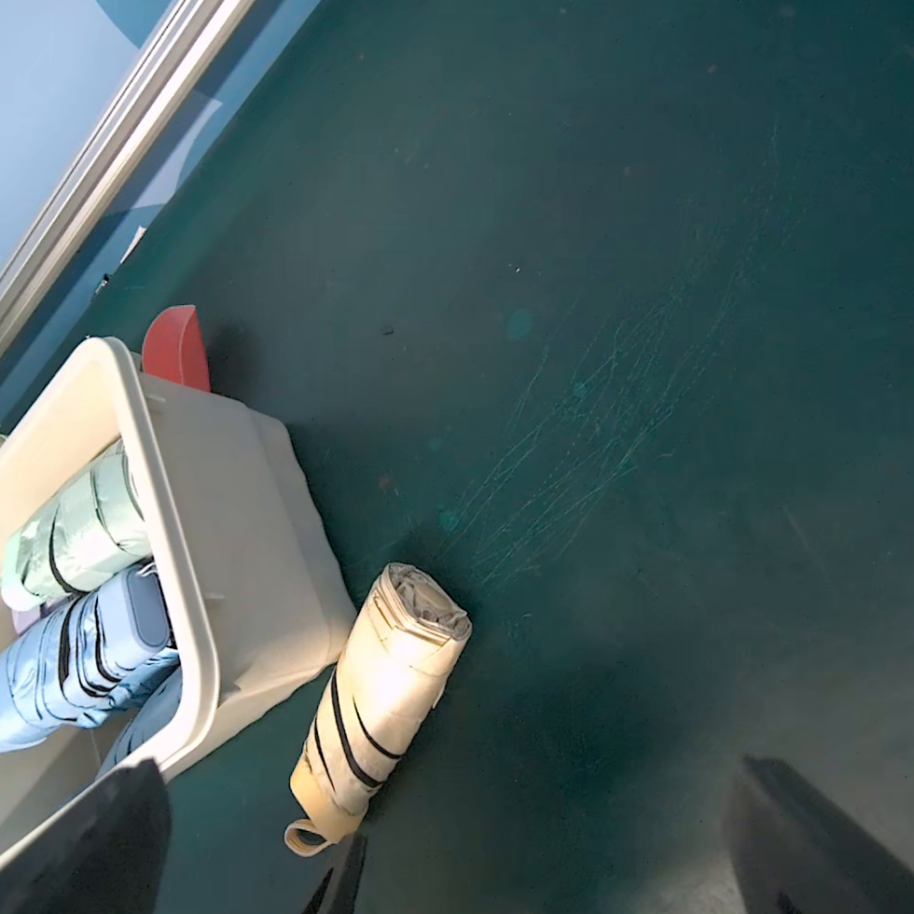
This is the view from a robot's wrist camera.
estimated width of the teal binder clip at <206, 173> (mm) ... Not in this picture
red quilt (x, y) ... Not in the image
